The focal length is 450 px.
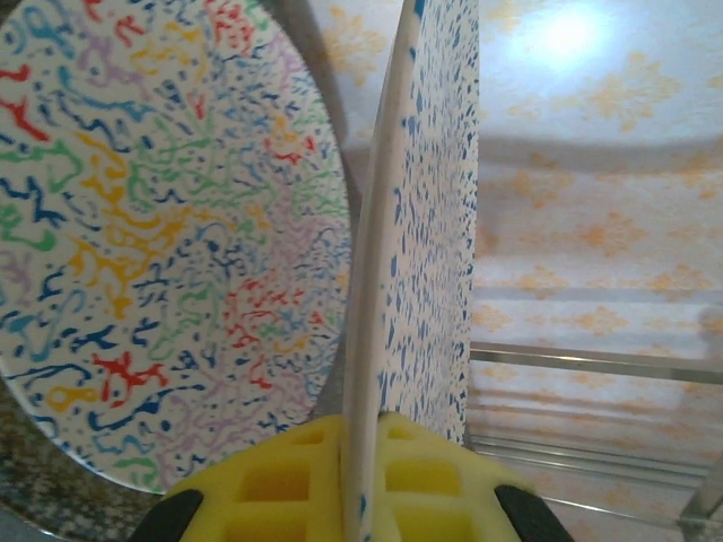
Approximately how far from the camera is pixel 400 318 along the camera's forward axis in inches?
4.17

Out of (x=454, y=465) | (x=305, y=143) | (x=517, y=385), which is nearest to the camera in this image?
(x=454, y=465)

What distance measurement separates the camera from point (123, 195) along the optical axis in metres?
0.172

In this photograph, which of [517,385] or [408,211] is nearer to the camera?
[408,211]

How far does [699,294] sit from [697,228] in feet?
0.311

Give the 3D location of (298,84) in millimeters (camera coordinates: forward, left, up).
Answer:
(273, 35, 116)

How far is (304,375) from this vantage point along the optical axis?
28.4 centimetres

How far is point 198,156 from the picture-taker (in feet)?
0.674

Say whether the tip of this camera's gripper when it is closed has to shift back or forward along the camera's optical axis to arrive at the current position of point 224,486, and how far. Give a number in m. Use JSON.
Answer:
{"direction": "back", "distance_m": 0.029}

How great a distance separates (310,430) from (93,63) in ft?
0.513

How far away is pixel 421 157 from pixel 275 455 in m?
0.079

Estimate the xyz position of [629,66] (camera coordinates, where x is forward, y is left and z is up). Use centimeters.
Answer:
(28.7, -17.8, 13.4)

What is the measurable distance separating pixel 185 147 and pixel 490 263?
351 millimetres

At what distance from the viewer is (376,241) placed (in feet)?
0.245

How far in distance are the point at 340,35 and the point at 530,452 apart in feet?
2.572

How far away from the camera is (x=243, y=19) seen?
23.1 cm

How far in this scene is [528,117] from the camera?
33.2 cm

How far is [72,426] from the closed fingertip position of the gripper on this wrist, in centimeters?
11.2

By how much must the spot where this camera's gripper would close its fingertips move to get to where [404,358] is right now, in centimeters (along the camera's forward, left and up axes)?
(1.9, -1.1, 1.3)

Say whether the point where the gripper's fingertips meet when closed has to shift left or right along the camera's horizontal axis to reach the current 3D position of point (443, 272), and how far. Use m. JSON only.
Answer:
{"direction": "right", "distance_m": 0.030}

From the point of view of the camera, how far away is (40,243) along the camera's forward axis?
0.143 metres

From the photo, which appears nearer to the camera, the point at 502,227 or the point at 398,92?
the point at 398,92

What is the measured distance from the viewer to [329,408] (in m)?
0.363

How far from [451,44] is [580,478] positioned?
86.3 centimetres

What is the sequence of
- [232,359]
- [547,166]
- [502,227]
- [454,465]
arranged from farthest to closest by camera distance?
1. [502,227]
2. [547,166]
3. [232,359]
4. [454,465]

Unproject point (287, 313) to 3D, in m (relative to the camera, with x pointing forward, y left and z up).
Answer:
(0.271, 0.042, -0.025)
